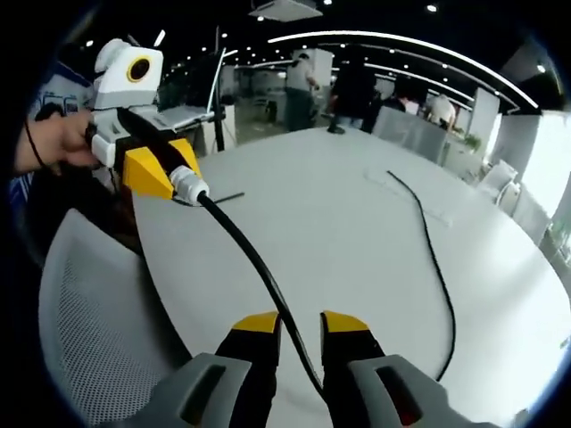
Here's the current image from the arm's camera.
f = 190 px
In camera coordinates, point column 277, row 71 has a depth of 3.547 m.
In camera coordinates, point column 437, row 247 has a depth of 0.332 m.
In camera coordinates, point column 275, row 130 has a depth of 3.360 m.
In camera coordinates, point column 447, row 284 has a depth of 0.258 m.
In camera coordinates, point column 262, row 325 has a depth of 0.083 m.
In camera coordinates, point column 277, row 186 has a depth of 0.457 m.
The distance between the lens and point column 279, row 132 is 3.275 m.
